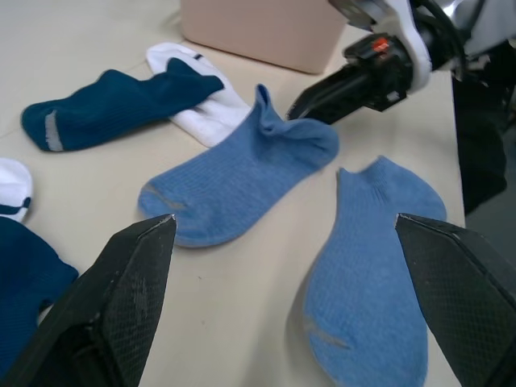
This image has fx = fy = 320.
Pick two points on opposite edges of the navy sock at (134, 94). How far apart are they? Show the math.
Physical span ≈ 18.0 cm
Opposite edges: (29, 136), (196, 71)
Span in the image = √((196 - 29)² + (136 - 71)²) = 179 px
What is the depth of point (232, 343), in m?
0.180
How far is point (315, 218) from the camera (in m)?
0.259
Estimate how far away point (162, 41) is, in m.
0.435
